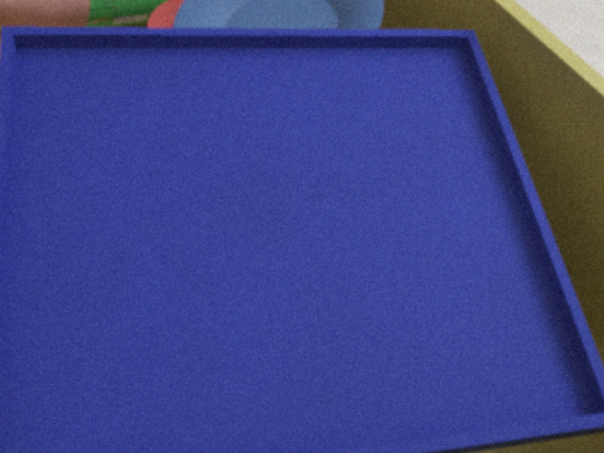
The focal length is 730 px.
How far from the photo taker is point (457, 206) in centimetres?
39.2

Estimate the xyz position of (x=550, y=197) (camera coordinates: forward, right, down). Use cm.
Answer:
(47.7, 16.6, -1.9)

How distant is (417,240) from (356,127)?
7.8 centimetres

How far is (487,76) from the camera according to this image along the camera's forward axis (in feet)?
1.420

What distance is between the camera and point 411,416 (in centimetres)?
33.0

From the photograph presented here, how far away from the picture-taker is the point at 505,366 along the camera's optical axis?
34.9 centimetres

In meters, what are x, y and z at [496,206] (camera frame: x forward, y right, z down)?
(0.396, 0.108, -0.011)

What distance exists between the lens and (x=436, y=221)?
1.264 feet

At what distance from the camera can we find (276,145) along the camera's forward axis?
1.299ft

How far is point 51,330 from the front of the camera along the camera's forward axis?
1.073ft

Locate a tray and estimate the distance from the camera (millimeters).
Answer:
(256, 268), 356 millimeters

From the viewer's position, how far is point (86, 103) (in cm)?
39.2
